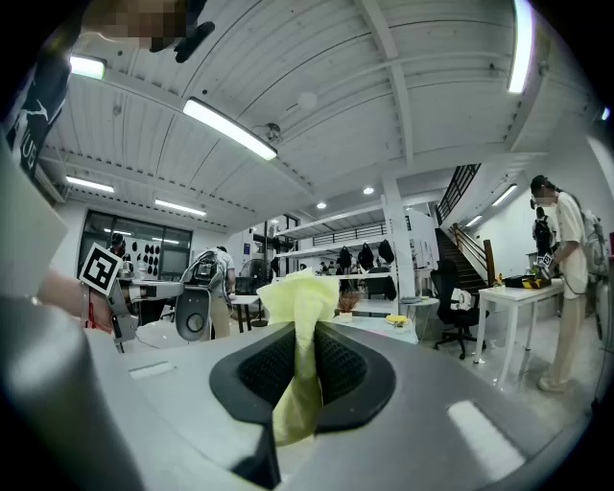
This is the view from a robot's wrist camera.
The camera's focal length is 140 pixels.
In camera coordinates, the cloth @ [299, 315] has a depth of 9.6 centimetres.
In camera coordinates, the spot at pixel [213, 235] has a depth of 464.4 centimetres.
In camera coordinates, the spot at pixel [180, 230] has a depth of 387.9 centimetres.
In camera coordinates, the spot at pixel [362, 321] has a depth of 103.6 centimetres.
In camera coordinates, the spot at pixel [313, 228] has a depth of 246.4 centimetres.
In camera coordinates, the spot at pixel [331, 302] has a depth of 10.5 centimetres.
